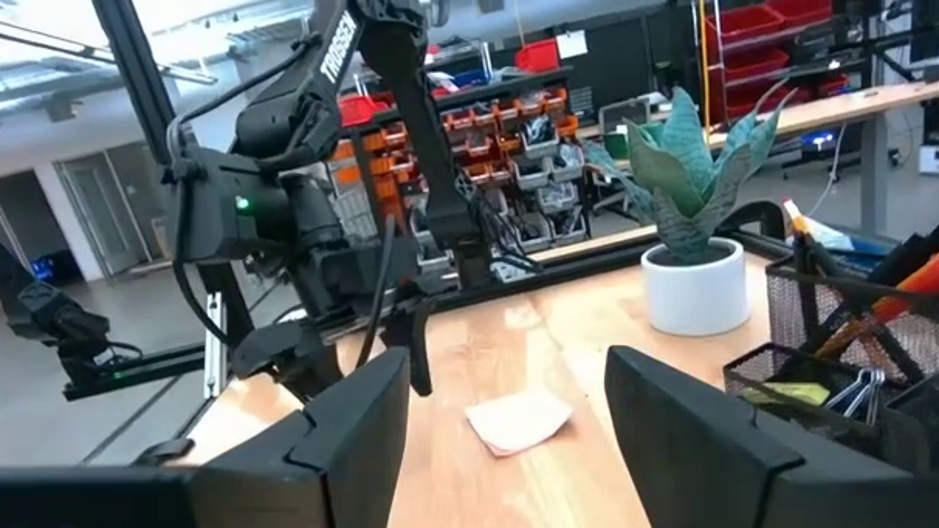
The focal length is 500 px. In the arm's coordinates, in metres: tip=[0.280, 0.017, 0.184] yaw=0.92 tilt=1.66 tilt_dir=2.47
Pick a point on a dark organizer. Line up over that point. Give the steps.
Dark organizer: at (868, 349)
Going straight down, the gripper lands: below the picture
Offset right in the picture ≈ 0.234 m
Offset up in the picture ≈ 0.207 m
Picture right, in the arm's axes = (cos(yaw), sin(yaw)) = (cos(0.92), sin(0.92)) = (0.606, 0.796)
Picture up, in the arm's axes = (-sin(yaw), cos(yaw)) = (-0.796, 0.606)
Move = offset right · picture right + offset up · picture up = 0.234 · (0.606, 0.796) + 0.207 · (-0.796, 0.606) = (-0.023, 0.312) m
Target = tip + move = (0.280, 0.017) + (-0.023, 0.312) = (0.257, 0.329) m
Length of the move = √((-0.023)² + 0.312²) = 0.313 m
Lined up already (within 0.02 m)? 0.313 ≥ 0.02, so no
